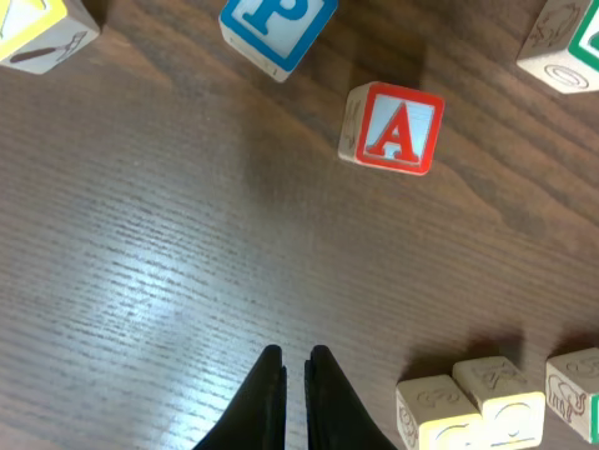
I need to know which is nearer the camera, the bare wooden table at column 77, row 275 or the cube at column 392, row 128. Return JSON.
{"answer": "cube"}
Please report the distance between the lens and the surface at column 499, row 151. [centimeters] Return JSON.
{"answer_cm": 18.6}
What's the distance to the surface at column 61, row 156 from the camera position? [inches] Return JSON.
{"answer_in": 6.4}
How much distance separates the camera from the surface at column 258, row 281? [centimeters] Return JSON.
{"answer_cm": 18.6}
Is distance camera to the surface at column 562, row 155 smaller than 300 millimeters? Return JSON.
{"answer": true}
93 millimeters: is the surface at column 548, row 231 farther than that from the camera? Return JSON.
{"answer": true}
